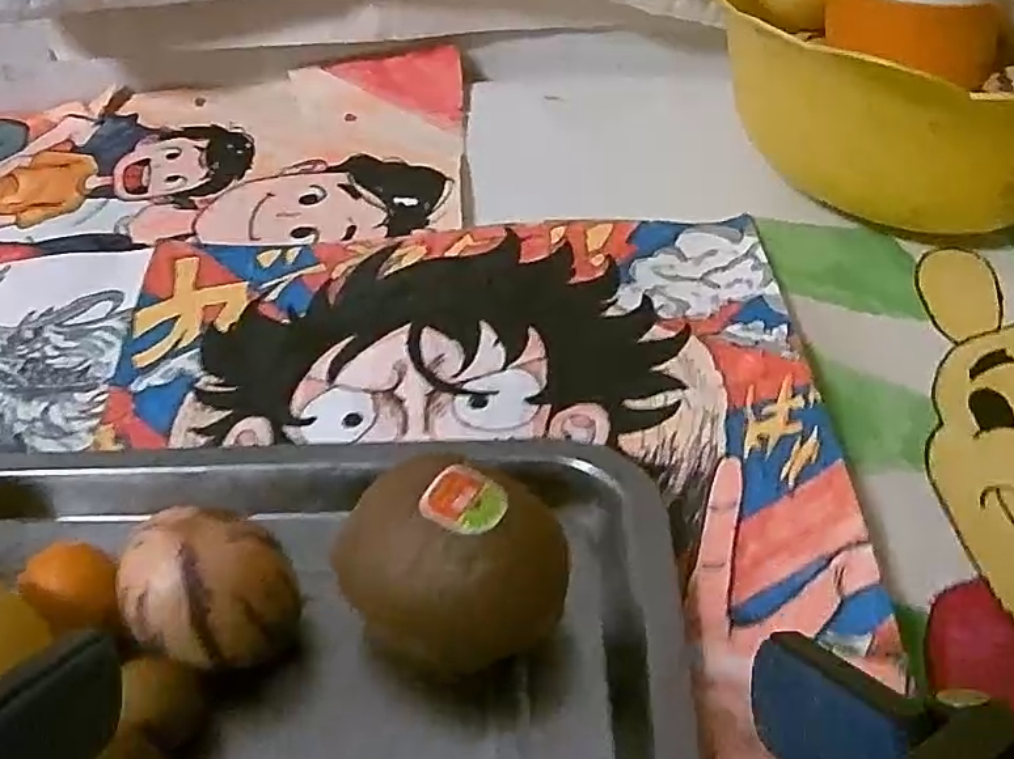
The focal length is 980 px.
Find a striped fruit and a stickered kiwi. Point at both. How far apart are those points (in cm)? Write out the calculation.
Striped fruit: at (206, 585), depth ~ 25.6 cm
Stickered kiwi: at (452, 562), depth ~ 25.2 cm
Gap across the image ~ 6.7 cm
Depth gap = 25.6 - 25.2 = 0.4 cm
Straight-line distance = sqrt(gap across the image**2 + depth gap**2) = sqrt(6.7**2 + 0.4**2) = 6.7 cm
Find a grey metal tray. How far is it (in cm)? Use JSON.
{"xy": [636, 683], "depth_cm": 25.5}
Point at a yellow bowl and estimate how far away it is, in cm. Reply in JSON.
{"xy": [911, 134], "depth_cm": 33.6}
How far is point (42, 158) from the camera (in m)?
0.516
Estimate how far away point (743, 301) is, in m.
0.367
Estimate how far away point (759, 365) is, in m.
0.337
